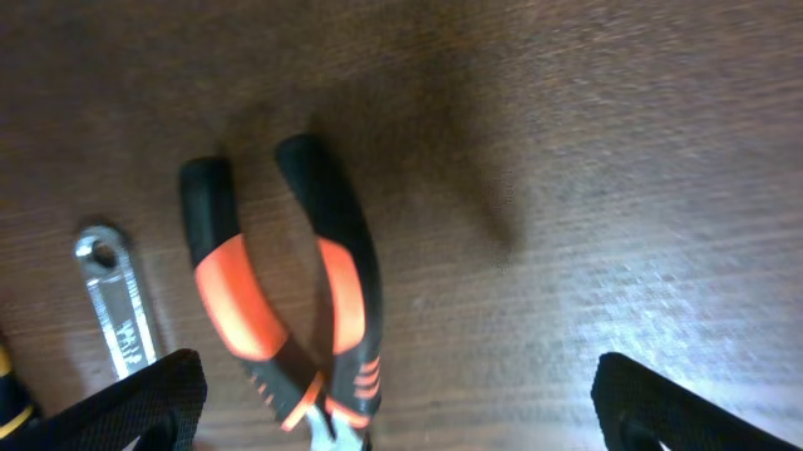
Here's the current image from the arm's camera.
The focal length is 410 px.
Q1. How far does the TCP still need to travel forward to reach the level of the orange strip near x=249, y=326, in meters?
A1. 0.03 meters

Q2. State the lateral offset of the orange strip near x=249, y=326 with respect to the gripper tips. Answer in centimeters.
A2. left: 5 centimeters

